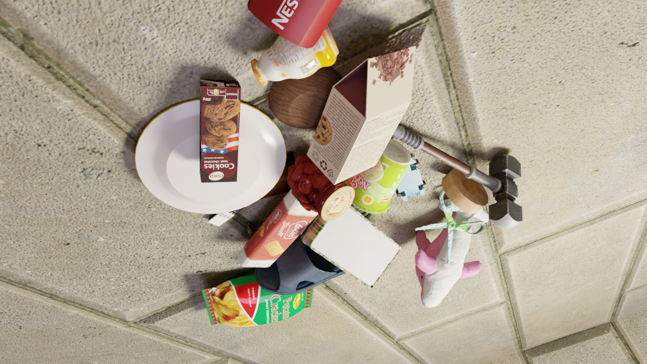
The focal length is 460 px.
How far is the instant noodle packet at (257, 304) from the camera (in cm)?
109.7
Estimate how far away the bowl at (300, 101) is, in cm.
67.8
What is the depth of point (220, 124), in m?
0.634
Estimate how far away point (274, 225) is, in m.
0.864
